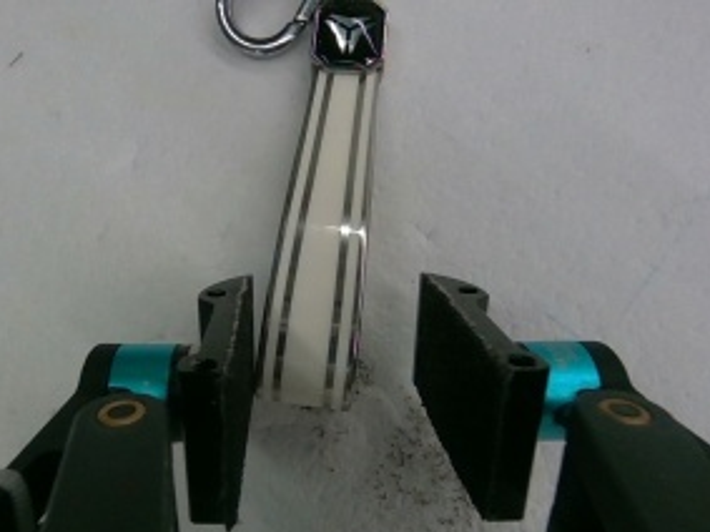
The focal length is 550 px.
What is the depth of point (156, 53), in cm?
13.2
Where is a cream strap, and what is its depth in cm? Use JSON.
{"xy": [319, 287], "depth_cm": 10.0}
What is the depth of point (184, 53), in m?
0.131
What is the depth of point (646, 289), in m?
0.113
